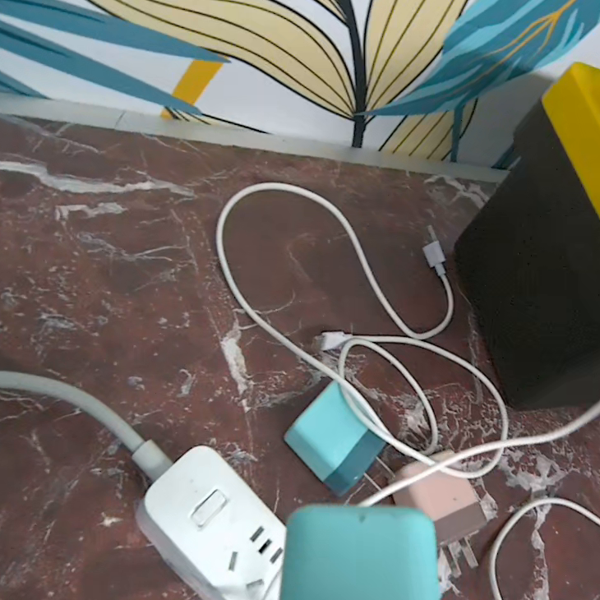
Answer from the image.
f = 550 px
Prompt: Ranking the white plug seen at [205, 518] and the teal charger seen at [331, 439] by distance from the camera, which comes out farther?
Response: I'd go with the teal charger.

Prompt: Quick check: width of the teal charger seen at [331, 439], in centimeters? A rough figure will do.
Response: It measures about 4 centimeters.

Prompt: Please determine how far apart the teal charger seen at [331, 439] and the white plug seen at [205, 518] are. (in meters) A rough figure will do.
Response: The distance is about 0.08 meters.

